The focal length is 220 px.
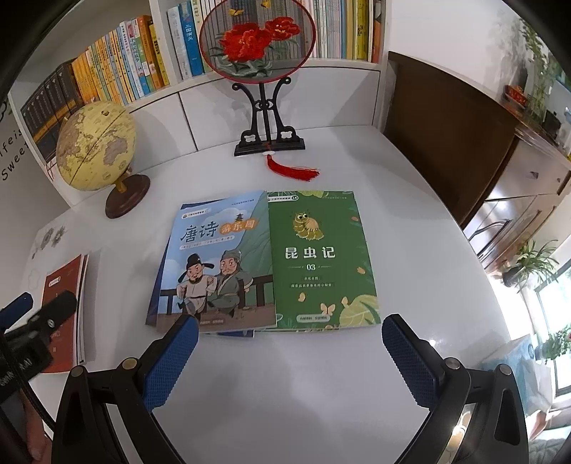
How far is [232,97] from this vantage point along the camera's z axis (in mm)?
393

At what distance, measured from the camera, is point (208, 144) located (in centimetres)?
48.0

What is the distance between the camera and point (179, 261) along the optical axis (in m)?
0.295

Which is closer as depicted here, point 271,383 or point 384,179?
point 271,383

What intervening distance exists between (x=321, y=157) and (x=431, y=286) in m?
0.327

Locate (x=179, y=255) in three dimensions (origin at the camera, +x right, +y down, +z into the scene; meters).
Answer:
(-0.162, 0.003, 0.301)

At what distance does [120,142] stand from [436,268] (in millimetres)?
577

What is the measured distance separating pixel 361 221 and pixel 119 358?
434mm

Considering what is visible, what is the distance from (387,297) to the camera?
0.263 m

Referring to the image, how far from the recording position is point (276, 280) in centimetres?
27.6

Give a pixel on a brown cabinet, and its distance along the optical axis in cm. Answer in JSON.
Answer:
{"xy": [445, 125], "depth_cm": 28.5}

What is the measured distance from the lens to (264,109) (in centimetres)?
37.3

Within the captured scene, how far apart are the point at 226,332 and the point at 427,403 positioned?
224 mm

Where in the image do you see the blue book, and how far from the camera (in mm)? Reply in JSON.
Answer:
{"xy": [221, 260], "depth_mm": 286}

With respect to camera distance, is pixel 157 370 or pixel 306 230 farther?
pixel 306 230

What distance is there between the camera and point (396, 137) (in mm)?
470

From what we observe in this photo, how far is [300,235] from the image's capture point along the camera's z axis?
310 mm

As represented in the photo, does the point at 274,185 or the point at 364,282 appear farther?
the point at 274,185

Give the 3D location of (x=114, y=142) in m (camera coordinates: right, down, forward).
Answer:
(-0.310, -0.196, 0.261)
